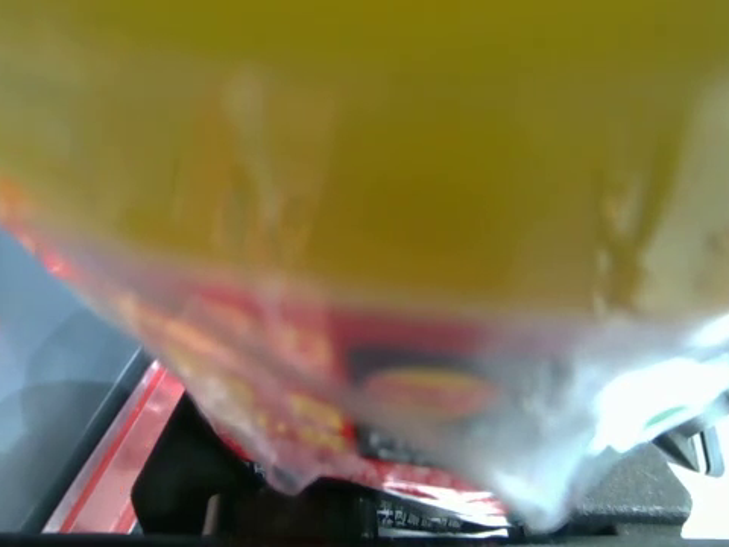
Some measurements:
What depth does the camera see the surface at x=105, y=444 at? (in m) about 0.217 m
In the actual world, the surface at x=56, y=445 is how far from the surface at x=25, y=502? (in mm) about 23 mm
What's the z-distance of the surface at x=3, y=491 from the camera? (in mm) about 190 mm
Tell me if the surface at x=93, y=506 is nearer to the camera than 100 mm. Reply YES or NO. NO
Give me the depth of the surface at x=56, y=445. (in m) about 0.206 m
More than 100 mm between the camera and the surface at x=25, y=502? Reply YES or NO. YES
